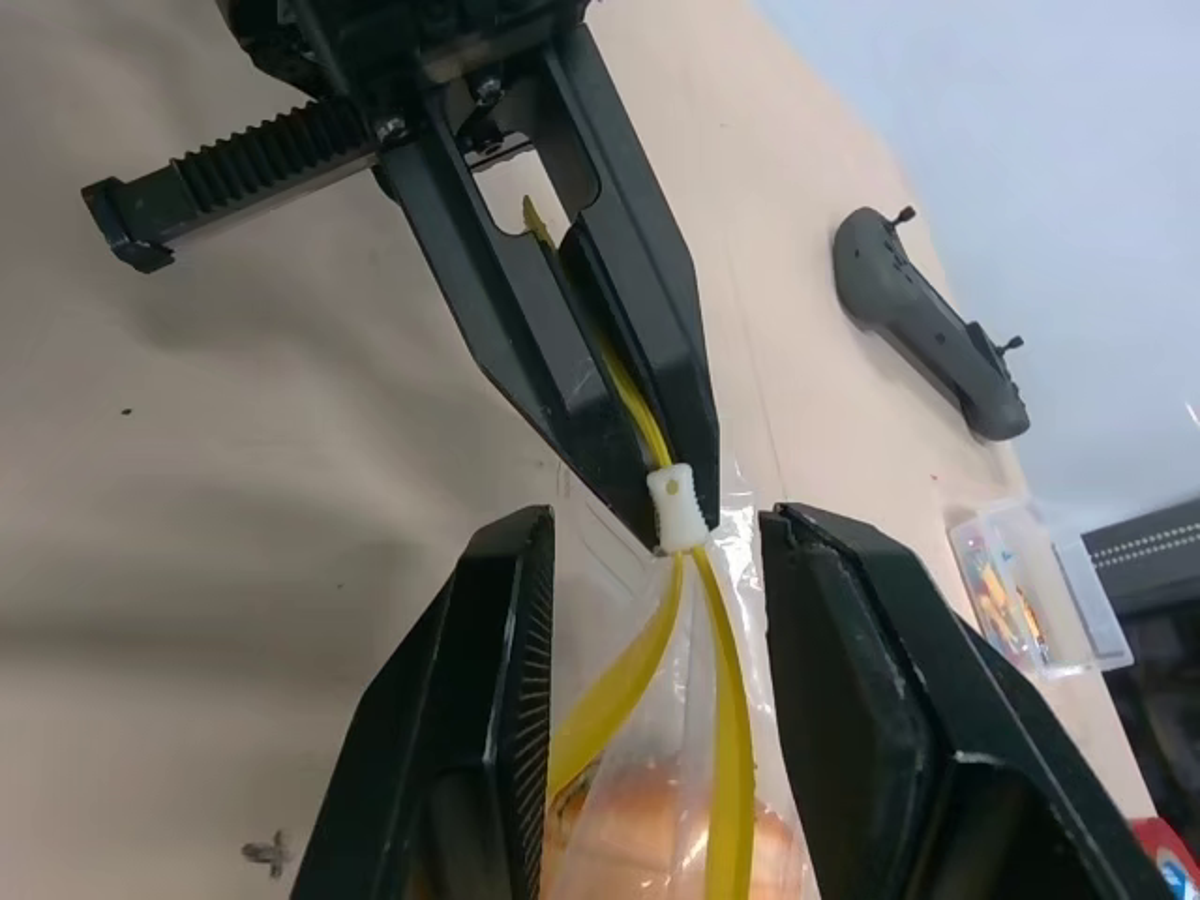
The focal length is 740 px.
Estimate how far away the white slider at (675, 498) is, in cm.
11.1
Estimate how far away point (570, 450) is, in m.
0.11
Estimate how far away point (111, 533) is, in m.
0.13
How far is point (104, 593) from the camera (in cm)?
13.0
